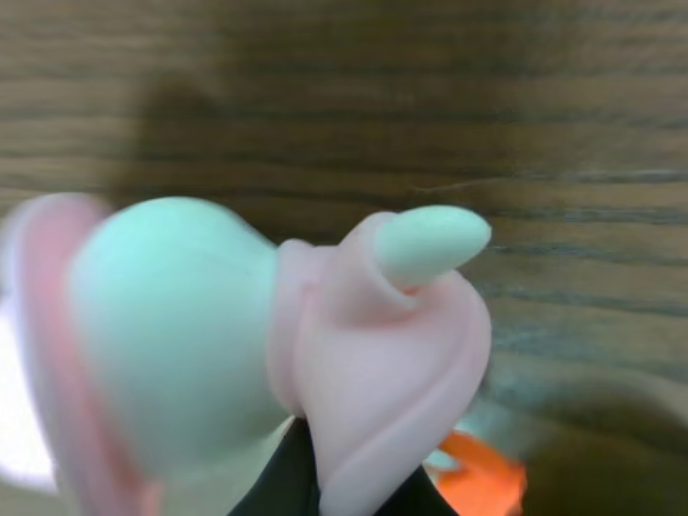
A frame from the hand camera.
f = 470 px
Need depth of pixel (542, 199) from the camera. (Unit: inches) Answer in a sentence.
Seen from the camera, pixel (542, 199) lies at a depth of 4.4in.

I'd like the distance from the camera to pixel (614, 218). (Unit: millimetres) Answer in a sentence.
The camera sees pixel (614, 218) at a depth of 110mm.

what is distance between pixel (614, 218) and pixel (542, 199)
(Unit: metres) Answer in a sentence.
The segment joining pixel (614, 218) and pixel (542, 199) has a length of 0.017m.

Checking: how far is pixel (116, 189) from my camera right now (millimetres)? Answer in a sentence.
The estimated depth of pixel (116, 189) from the camera is 125mm.

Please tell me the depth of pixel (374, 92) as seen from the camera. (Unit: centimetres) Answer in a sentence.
Looking through the camera, pixel (374, 92) is about 11.2cm away.

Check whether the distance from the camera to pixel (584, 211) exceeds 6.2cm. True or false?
True

